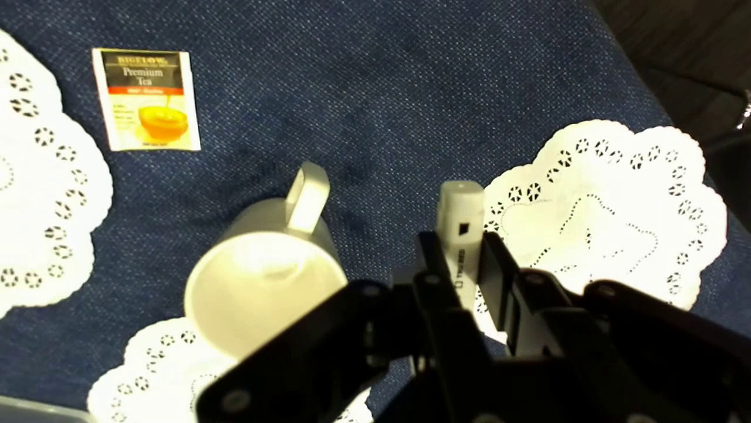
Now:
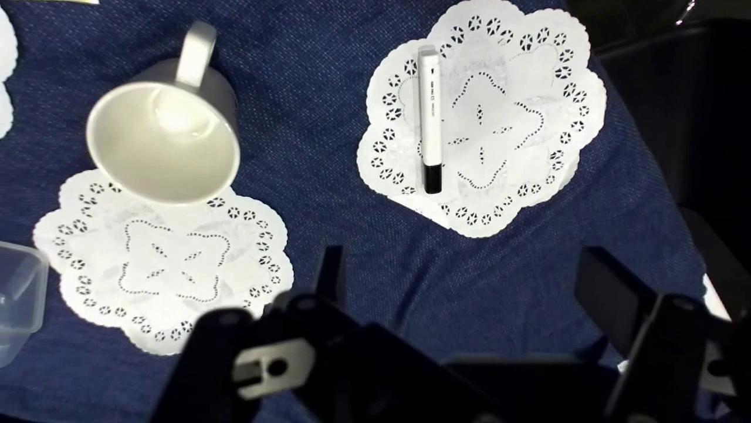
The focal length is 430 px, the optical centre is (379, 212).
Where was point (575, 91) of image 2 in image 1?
[690, 209]
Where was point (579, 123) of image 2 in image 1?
[698, 242]
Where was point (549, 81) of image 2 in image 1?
[662, 199]
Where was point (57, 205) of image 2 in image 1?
[121, 361]
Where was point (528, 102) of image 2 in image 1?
[640, 222]
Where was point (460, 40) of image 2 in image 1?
[567, 163]
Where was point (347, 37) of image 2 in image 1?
[448, 167]
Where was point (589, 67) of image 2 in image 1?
[704, 182]
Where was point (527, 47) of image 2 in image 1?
[637, 166]
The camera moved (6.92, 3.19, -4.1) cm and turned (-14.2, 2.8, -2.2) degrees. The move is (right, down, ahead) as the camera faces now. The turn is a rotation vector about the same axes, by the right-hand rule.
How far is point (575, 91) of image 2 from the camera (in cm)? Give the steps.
Match in image 1: (690, 209)
Lens distortion: small
Without the rotation = (690, 209) rotated by (14.2, -2.8, 2.2) degrees = (669, 114)
Disparity in x = 669 - 575 = 94 px
Pixels from centre = 669 - 379 = 290 px
Depth = (focal length * move right - pixels from centre * move ahead) / disparity = (430 * 6.92 - 290 * (-4.1)) / 94 = (2975.6 - (-1189)) / 94 = 4164.6 / 94 = 44.3 cm
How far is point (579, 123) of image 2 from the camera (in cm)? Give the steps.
Match in image 1: (698, 242)
Lens distortion: small
Without the rotation = (698, 242) rotated by (14.2, -2.8, 2.2) degrees = (670, 147)
Disparity in x = 670 - 579 = 91 px
Pixels from centre = 670 - 379 = 291 px
Depth = (focal length * move right - pixels from centre * move ahead) / disparity = (430 * 6.92 - 291 * (-4.1)) / 91 = (2975.6 - (-1193.1)) / 91 = 4168.7 / 91 = 45.8 cm
